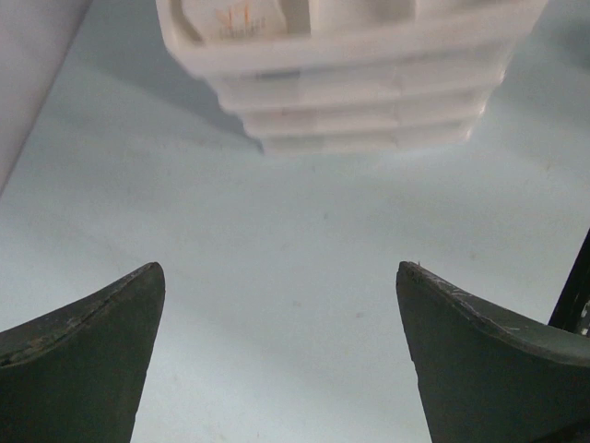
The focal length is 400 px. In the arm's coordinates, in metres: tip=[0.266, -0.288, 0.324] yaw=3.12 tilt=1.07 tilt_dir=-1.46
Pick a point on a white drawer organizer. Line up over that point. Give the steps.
White drawer organizer: pixel (378, 76)
Going straight down, the gripper lands at: (348, 285)
Offset right in the picture ≈ 0.042 m
Offset up in the picture ≈ 0.153 m
Picture right, in the arm's axes = (cos(yaw), sin(yaw)) = (cos(3.12), sin(3.12)) = (-1.000, 0.022)
Picture up, in the arm's axes = (-sin(yaw), cos(yaw)) = (-0.022, -1.000)
Move = offset right · picture right + offset up · picture up = 0.042 · (-1.000, 0.022) + 0.153 · (-0.022, -1.000) = (-0.045, -0.152) m
New position = tip + move = (0.266, -0.288) + (-0.045, -0.152) = (0.221, -0.440) m
Distance to move = √((-0.045)² + (-0.152)²) = 0.159 m
Lined up already (within 0.02 m)? 0.159 ≥ 0.02, so no
